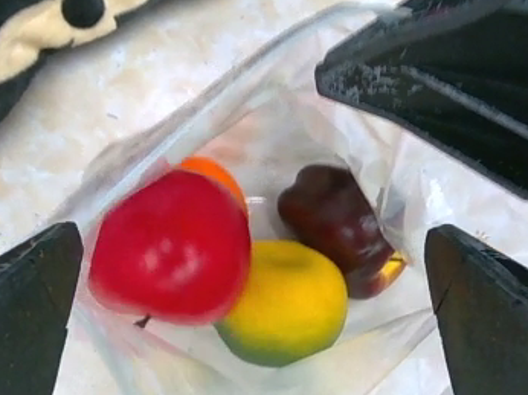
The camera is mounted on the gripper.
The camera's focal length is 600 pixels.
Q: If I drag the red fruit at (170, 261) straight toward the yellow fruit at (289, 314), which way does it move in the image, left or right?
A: right
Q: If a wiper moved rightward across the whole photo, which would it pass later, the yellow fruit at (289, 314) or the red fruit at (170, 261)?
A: the yellow fruit
